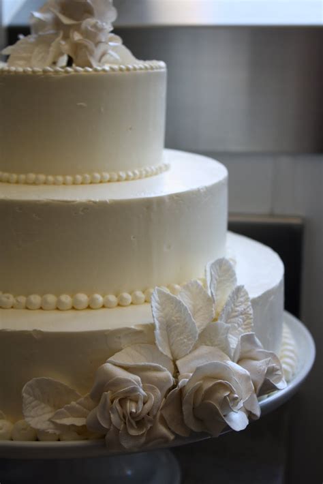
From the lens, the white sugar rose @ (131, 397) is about 0.756 m away.
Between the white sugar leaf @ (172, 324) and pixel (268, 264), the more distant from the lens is pixel (268, 264).
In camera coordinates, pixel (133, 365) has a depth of 0.769 m.
